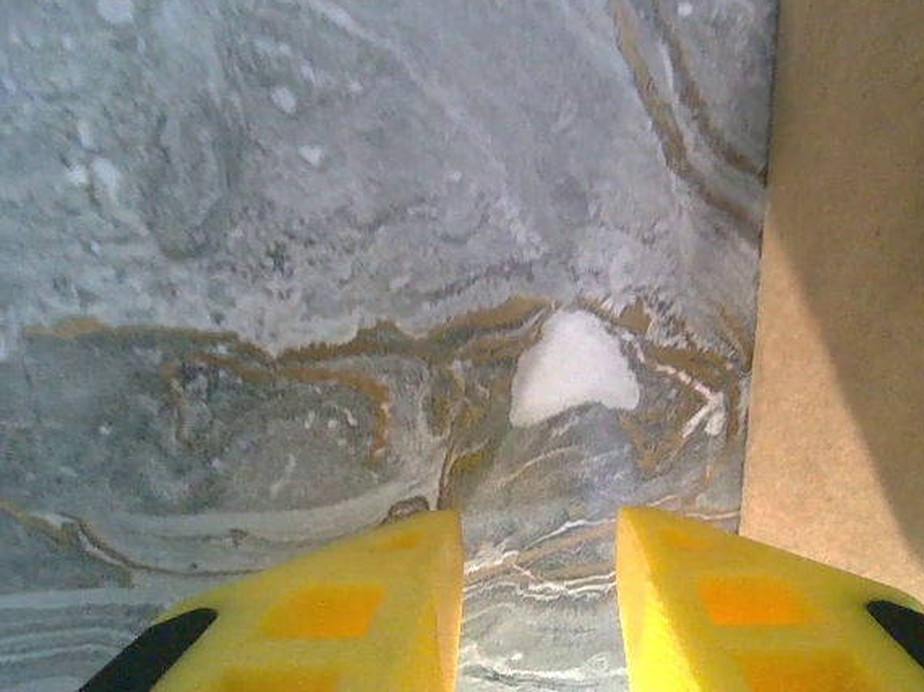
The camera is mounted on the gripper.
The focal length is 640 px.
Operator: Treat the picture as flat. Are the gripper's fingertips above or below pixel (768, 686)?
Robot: above
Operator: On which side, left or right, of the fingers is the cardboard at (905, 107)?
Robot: right
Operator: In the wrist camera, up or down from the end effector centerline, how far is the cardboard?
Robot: 6 cm up
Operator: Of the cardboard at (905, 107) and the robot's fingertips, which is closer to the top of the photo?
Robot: the cardboard at (905, 107)
